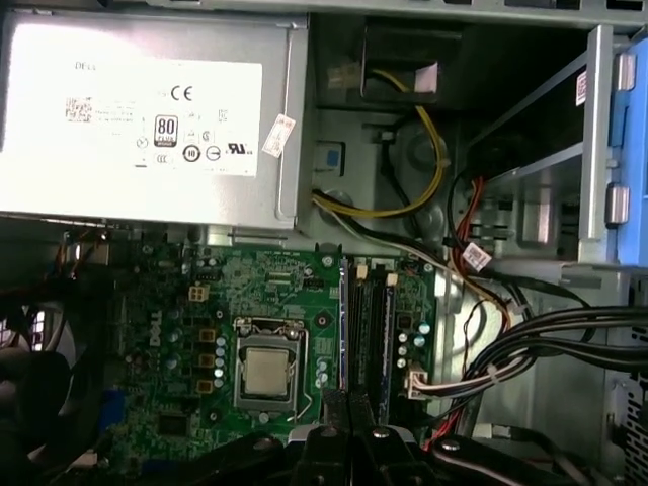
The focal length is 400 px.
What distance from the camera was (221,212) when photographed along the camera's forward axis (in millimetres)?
151

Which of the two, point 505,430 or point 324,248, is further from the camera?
point 324,248

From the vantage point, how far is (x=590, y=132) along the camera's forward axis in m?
0.144

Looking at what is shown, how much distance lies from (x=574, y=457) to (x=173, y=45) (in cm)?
37.1

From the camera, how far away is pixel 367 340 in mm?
284

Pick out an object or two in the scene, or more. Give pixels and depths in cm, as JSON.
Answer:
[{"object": "power supply", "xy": [142, 111], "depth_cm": 15.2}, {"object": "processor socket", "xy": [269, 370], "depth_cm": 28.5}]

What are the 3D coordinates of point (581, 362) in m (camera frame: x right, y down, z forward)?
(0.201, 0.090, 0.308)

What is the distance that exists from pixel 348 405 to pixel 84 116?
0.471 feet

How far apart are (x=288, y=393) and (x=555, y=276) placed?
0.194m

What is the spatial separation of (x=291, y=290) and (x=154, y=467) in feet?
0.536

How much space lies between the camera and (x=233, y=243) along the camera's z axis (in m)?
0.297

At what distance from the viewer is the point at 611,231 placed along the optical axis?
0.147 metres

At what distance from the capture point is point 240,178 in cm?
15.1

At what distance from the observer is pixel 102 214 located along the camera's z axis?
0.501 feet

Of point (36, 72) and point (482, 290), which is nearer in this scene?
point (36, 72)

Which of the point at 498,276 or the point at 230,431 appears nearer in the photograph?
the point at 498,276

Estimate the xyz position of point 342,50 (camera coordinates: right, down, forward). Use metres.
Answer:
(0.010, -0.092, 0.187)

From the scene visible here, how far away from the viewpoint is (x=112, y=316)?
292 mm
